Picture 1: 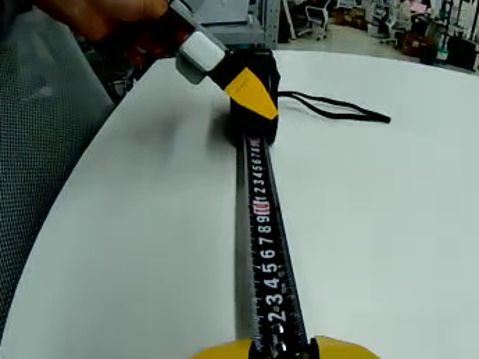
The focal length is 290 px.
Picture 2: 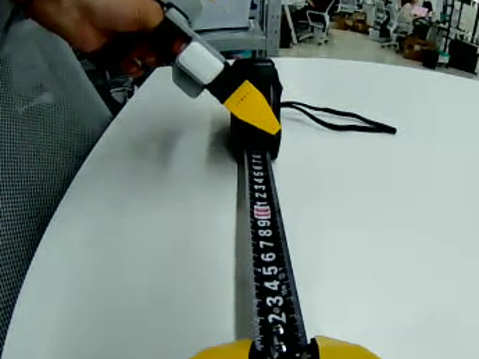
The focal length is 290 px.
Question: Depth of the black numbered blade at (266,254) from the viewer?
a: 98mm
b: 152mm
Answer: b

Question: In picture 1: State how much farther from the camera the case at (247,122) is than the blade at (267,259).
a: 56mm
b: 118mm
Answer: b

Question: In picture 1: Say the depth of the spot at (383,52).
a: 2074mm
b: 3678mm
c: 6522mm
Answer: b

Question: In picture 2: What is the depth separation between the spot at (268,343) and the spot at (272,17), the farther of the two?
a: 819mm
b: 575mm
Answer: a

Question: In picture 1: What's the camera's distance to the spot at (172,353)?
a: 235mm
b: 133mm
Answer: b

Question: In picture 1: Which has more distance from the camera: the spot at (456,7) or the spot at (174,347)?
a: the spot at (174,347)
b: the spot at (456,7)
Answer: b

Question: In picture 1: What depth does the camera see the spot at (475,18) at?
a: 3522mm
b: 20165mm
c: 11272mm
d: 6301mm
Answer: a

